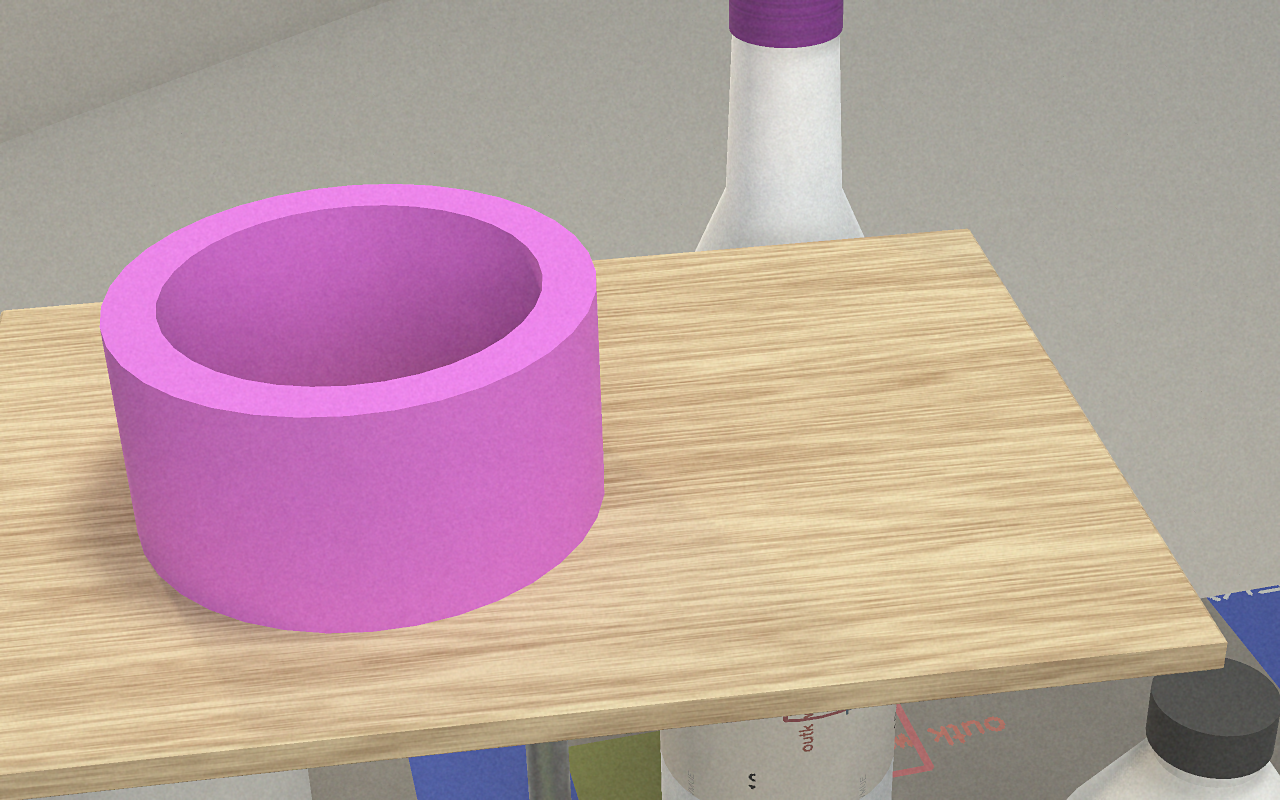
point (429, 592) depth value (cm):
39
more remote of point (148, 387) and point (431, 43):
point (431, 43)
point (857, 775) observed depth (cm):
63
